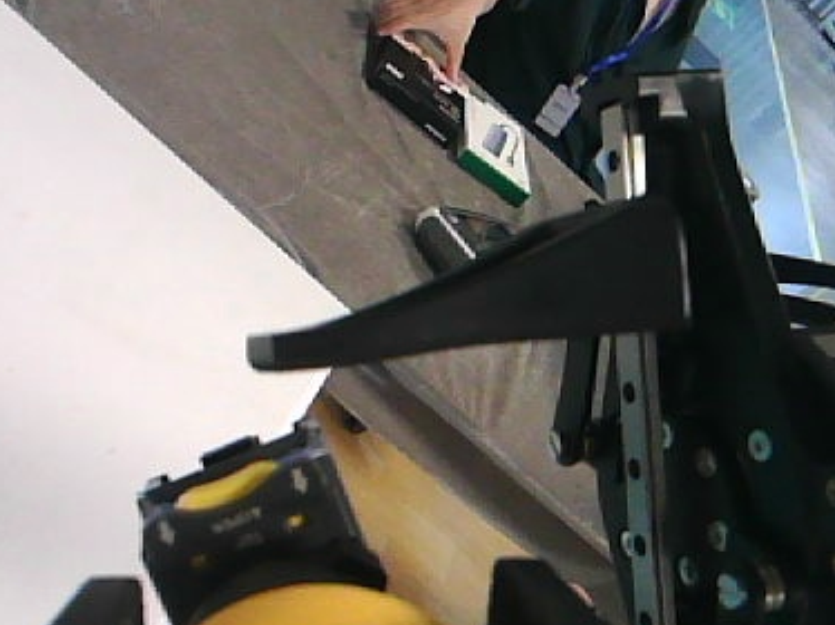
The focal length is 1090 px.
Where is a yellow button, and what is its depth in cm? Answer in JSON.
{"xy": [246, 481], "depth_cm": 13.3}
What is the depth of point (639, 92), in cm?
20.7
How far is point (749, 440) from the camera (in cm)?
20.5
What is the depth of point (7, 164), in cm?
84.4
